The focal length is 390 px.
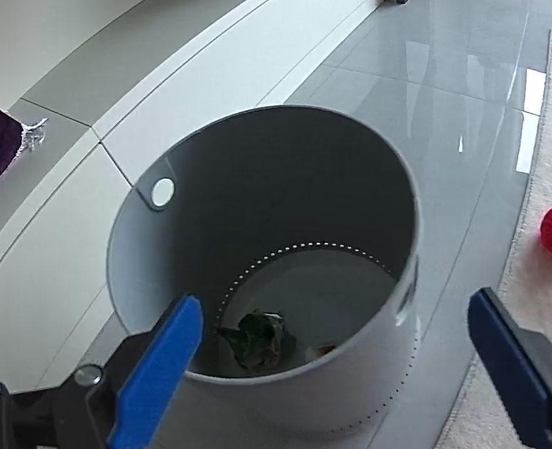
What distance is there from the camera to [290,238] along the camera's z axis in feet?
1.578

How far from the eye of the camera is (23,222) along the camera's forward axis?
1.350 ft

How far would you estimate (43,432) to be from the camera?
66 mm

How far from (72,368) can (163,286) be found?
13.83 inches

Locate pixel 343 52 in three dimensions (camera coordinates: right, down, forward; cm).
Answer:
(15.5, -41.0, 85.5)

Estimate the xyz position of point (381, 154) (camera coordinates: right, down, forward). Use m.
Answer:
(0.076, -0.051, 0.273)

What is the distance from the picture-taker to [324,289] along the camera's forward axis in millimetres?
484

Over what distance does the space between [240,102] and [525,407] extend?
674 millimetres

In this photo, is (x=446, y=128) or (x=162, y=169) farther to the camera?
(x=446, y=128)

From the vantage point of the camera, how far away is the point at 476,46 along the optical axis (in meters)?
0.763

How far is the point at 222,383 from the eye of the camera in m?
0.190

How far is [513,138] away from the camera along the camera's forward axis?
0.583 meters

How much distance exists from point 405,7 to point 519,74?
0.433 metres

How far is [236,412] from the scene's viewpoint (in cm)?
45.3

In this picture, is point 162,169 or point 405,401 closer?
point 162,169

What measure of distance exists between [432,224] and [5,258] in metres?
0.588

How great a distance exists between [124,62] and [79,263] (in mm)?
316

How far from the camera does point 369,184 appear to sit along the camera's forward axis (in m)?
0.325

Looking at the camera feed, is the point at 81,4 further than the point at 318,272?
Yes

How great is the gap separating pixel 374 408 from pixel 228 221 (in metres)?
0.244

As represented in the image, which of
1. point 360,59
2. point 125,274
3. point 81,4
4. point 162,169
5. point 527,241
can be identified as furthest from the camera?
point 360,59

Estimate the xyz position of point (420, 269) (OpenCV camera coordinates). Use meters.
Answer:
(0.195, 0.064, 0.501)

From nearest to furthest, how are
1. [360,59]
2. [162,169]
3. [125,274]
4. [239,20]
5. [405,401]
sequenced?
1. [125,274]
2. [162,169]
3. [405,401]
4. [239,20]
5. [360,59]
